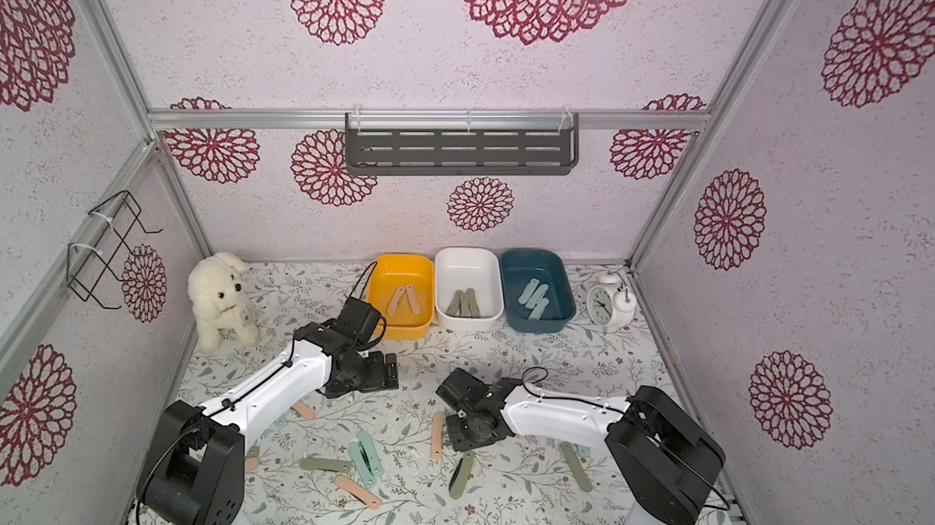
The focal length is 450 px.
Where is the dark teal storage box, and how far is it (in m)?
(520, 267), 1.191 m
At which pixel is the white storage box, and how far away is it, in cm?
(460, 268), 121.7 cm
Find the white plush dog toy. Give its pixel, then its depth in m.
(219, 301), 0.930 m
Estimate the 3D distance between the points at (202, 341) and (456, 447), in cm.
64.2
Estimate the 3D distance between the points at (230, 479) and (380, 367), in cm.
36.8
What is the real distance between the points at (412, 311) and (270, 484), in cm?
50.3
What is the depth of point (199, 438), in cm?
48.9
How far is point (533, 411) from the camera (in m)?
0.603
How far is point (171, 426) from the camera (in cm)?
46.0
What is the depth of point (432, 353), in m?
1.053
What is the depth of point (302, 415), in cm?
95.2
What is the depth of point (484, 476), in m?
0.871
